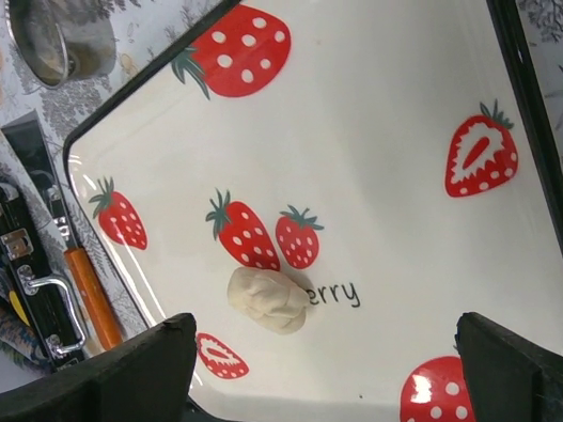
Estimate the physical length of the dough from the picture. Report lengths in millimetres. A rough figure will do. 53 mm
Which one is closer to the lens, the dough or the tray at (313, 152), in this image? the tray
To pick up the dough, how wide is it across? Report lengths in millimetres. A rough figure will do. 35 mm
